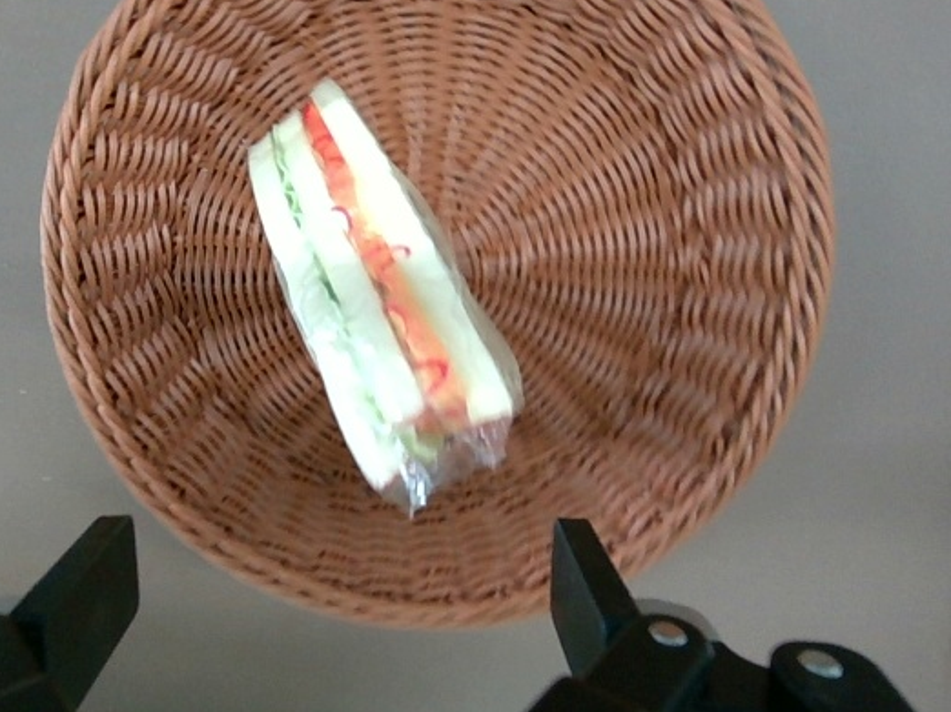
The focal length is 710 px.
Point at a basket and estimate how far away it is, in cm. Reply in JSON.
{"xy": [593, 102], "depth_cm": 29.6}
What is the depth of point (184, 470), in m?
0.29
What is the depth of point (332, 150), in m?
0.25
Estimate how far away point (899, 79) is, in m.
0.30
